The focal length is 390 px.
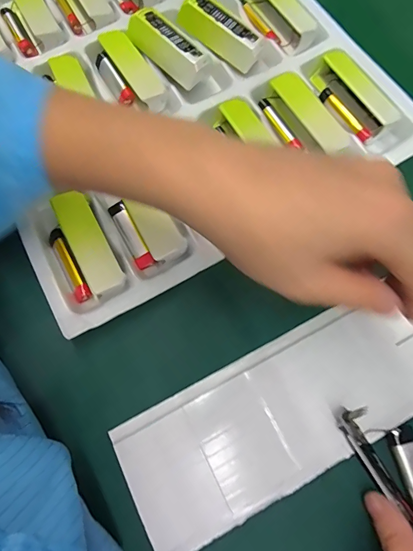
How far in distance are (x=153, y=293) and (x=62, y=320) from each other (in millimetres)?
63

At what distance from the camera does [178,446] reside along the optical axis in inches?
10.44

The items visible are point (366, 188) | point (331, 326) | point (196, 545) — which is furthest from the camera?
point (331, 326)

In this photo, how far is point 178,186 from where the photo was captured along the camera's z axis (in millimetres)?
165

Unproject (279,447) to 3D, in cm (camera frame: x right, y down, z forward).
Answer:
(4.4, 10.6, 26.5)

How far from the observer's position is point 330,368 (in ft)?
0.906

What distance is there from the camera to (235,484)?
26.1 cm

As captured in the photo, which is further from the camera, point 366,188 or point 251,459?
point 251,459

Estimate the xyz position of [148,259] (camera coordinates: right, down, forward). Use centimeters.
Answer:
(-4.3, -1.2, 28.1)

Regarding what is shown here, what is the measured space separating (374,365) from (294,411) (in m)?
0.063

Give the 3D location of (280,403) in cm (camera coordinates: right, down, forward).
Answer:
(4.7, 8.2, 27.2)

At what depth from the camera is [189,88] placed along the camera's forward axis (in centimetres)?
30.5

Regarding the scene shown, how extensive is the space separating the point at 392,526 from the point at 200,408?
0.120m

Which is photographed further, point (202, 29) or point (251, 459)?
point (202, 29)

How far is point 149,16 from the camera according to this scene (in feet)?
0.976

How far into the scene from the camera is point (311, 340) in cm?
28.0

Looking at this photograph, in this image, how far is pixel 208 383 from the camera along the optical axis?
0.273 meters

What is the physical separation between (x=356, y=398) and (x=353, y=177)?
17.5cm

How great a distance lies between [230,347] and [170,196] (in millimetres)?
144

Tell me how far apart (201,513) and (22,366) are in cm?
14.6

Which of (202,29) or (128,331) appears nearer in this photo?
(128,331)

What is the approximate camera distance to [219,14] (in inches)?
12.13

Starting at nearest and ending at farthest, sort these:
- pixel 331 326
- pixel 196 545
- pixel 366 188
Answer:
pixel 366 188
pixel 196 545
pixel 331 326
